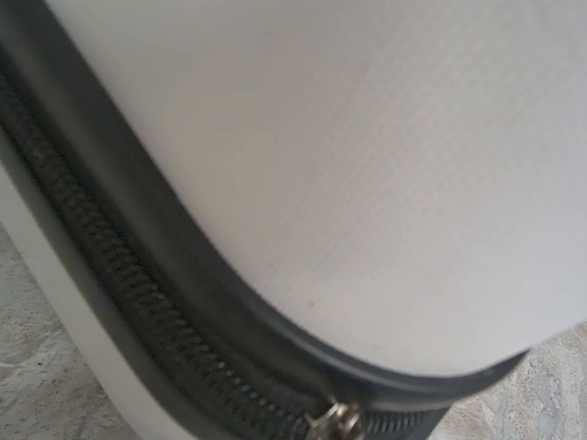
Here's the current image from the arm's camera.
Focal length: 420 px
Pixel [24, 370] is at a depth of 6.4 inches.
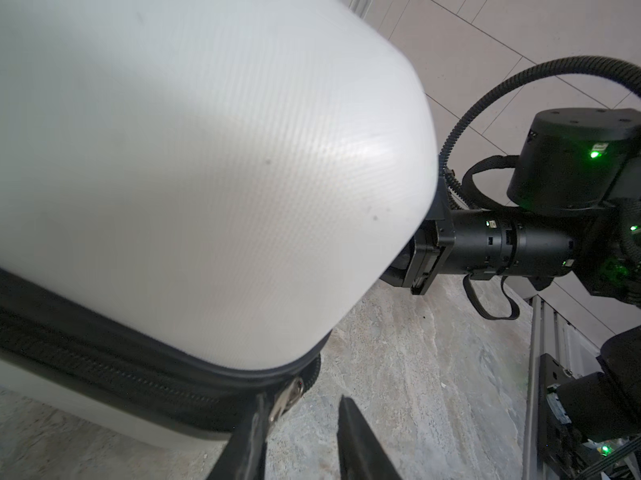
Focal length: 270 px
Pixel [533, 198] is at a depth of 8.9 inches.
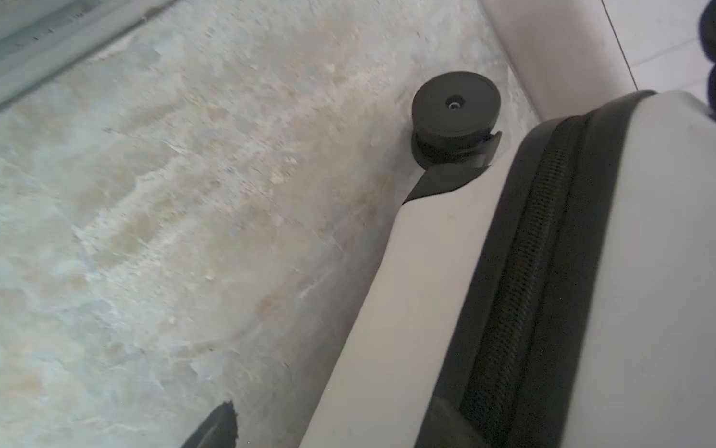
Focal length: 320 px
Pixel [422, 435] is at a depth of 4.3 inches.
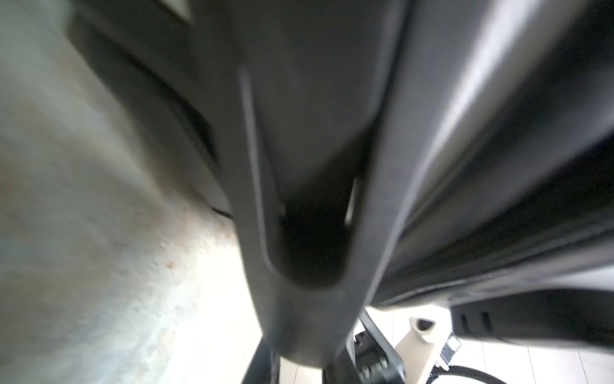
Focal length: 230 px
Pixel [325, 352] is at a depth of 2.4 inches.
